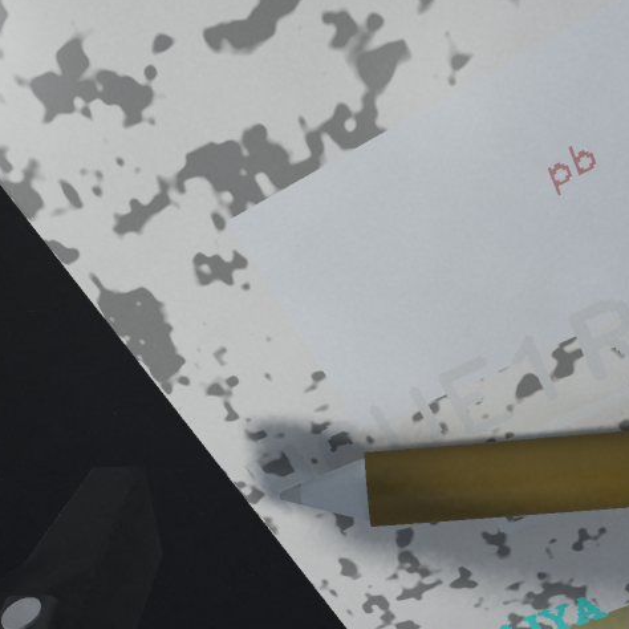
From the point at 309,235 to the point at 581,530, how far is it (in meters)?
0.10

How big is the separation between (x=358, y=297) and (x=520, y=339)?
0.115 ft

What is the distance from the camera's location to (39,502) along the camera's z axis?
3.931ft

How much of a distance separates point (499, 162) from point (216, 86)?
0.172 ft

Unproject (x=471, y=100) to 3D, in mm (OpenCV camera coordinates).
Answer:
(28, -38, 101)

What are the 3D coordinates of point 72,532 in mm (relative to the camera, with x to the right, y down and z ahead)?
(-37, 34, 90)

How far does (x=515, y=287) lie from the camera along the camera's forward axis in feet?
0.37

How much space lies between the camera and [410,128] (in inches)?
4.05

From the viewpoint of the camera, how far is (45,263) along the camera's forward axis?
3.237 ft

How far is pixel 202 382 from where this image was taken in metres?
0.13

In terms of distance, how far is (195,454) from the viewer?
113.3cm

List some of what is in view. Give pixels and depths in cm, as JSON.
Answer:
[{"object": "marker", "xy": [500, 478], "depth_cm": 11.6}]

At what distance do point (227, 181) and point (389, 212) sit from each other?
3.1 cm

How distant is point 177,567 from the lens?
1257 millimetres

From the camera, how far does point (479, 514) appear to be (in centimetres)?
11.8
